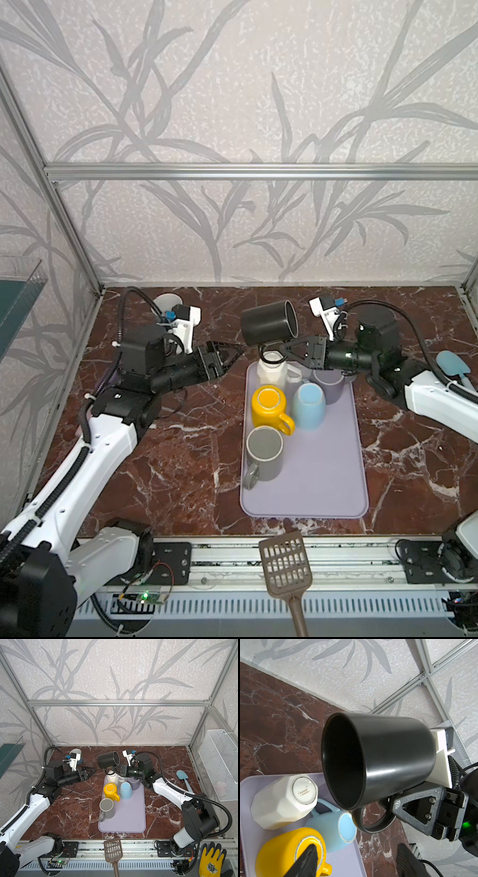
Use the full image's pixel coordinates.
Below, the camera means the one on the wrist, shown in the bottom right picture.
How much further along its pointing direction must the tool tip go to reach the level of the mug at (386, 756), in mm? approx. 42 mm
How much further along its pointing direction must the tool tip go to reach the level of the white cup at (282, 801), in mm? approx. 120 mm
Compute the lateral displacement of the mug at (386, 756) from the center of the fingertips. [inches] right by 0.9 in
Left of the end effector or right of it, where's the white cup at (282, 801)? left
